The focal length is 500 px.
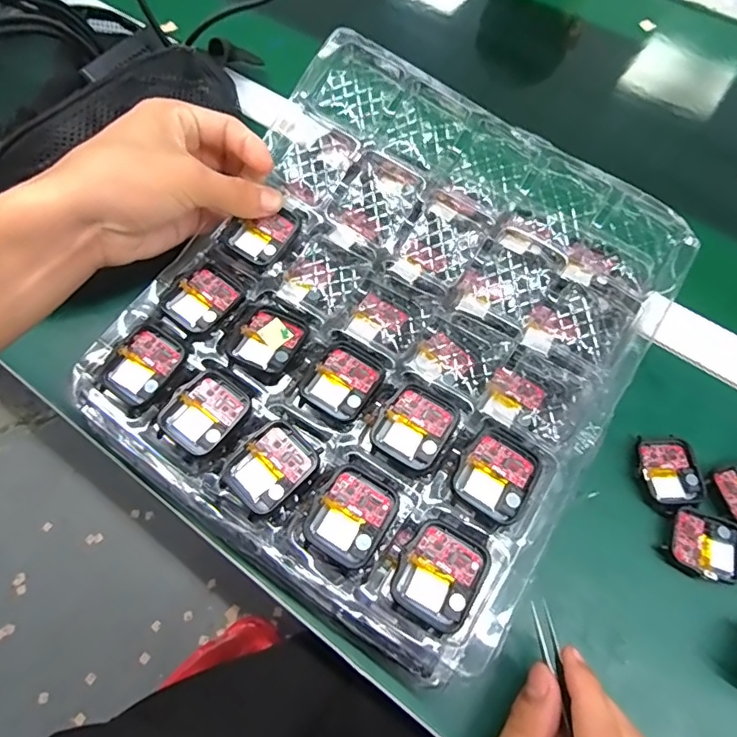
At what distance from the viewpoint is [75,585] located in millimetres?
938

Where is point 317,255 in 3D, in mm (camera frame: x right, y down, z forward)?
(-32, -71, 317)

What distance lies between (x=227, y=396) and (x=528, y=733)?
0.734ft

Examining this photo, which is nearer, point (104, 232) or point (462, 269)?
point (104, 232)

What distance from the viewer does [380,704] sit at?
14.46 inches

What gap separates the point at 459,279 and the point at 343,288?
72 mm

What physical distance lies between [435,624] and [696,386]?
26.4cm

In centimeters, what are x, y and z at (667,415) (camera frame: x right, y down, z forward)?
(20.8, 3.3, 34.9)

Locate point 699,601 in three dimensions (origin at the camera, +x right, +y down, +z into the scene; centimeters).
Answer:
(19.8, 13.9, 30.0)

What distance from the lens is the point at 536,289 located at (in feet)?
0.992

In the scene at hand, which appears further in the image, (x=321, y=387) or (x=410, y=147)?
(x=410, y=147)

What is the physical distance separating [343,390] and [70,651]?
0.934m

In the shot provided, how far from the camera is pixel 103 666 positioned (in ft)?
2.875

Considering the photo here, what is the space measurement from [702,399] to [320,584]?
293 mm

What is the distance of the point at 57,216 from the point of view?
0.824ft

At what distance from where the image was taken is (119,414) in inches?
10.67

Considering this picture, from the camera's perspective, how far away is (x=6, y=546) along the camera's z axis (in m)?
0.957

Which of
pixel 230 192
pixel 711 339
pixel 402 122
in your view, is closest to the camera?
pixel 230 192

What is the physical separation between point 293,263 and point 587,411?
195 mm

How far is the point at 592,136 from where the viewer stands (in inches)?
23.96

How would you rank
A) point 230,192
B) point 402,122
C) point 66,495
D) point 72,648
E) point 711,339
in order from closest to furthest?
point 230,192 → point 402,122 → point 711,339 → point 72,648 → point 66,495

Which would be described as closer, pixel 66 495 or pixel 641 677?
pixel 641 677

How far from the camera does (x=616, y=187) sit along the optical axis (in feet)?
1.005
